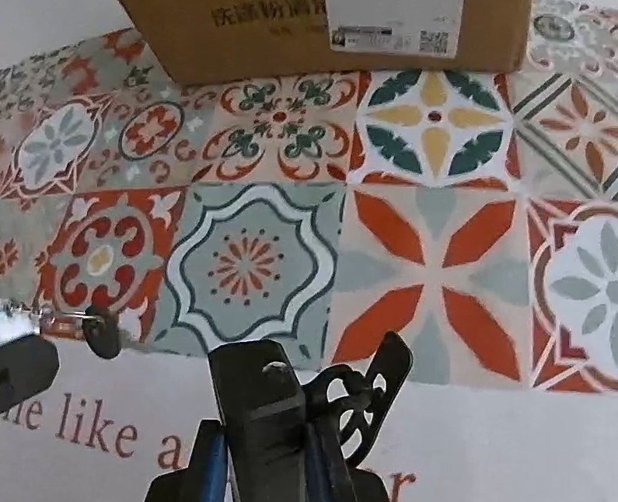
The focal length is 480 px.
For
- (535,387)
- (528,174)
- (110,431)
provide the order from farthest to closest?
(528,174)
(110,431)
(535,387)

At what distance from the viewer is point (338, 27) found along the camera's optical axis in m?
0.26

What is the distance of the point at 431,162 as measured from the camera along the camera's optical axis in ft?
0.81

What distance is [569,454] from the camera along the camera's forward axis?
16.6 cm

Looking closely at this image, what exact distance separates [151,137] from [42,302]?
131 millimetres

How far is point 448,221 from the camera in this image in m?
0.23

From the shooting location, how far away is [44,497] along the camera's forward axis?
20.1 cm

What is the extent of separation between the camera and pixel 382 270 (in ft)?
0.73

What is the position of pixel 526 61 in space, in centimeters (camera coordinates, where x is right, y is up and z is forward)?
(14.2, 12.6, 27.2)

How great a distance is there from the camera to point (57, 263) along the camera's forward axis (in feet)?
0.90

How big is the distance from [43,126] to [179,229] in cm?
19.4

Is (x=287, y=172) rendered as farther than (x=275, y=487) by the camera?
Yes

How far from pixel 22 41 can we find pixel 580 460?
25.15 inches

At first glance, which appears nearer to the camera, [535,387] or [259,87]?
[535,387]

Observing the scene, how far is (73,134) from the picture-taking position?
0.33 metres

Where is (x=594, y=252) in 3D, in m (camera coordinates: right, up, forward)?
(0.140, 0.004, 0.205)

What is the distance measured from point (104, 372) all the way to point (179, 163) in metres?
0.13

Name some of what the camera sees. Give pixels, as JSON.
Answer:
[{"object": "black key", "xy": [100, 340]}]
